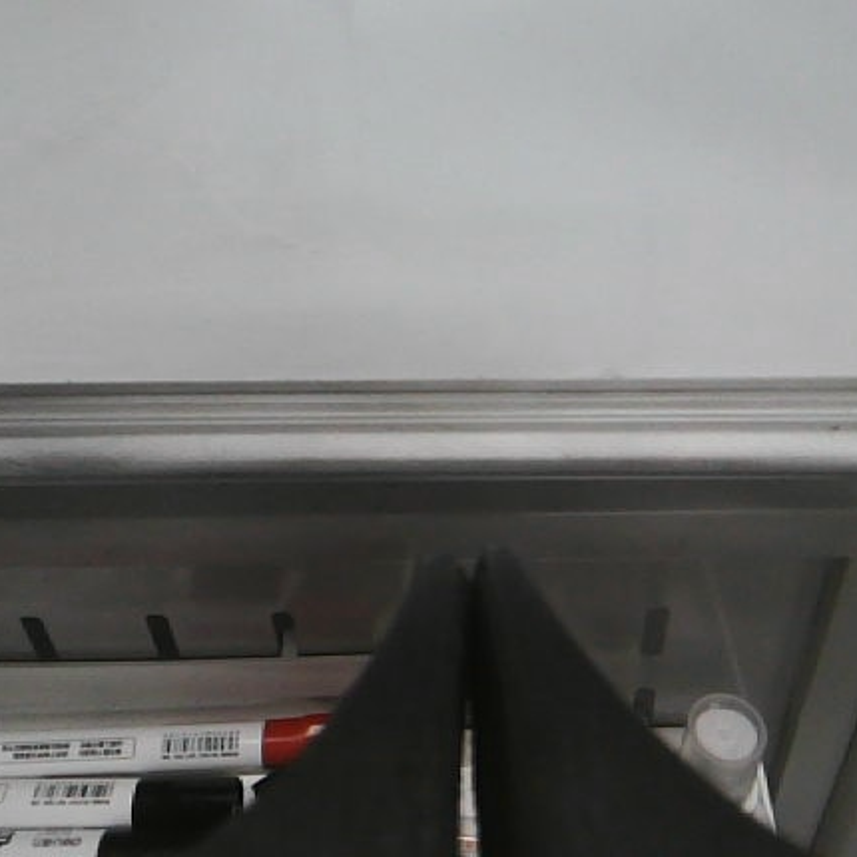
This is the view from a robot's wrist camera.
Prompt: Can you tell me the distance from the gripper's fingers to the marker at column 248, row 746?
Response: 22.2cm

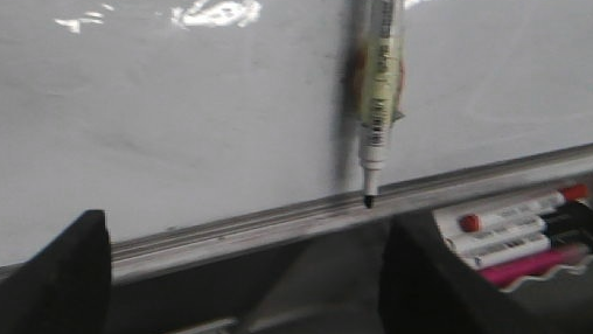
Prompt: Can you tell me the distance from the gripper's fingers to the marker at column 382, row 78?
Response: 17.4cm

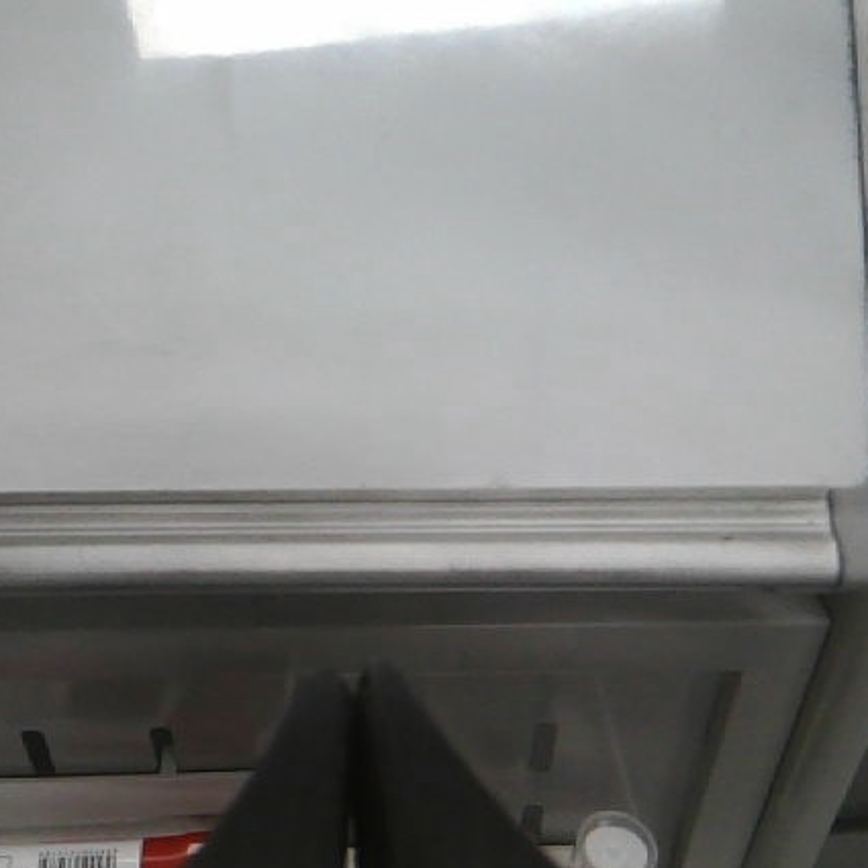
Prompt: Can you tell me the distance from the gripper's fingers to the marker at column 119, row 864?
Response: 22.2cm

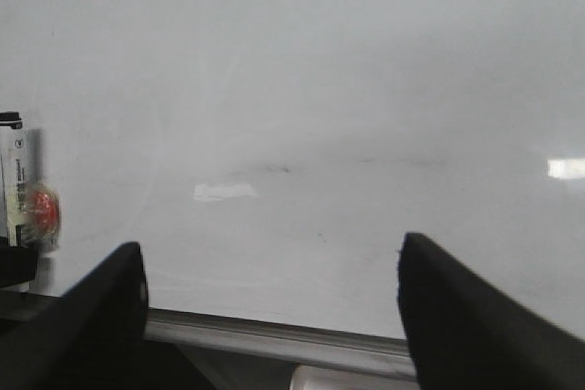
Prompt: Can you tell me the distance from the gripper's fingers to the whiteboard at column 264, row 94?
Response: 18.0cm

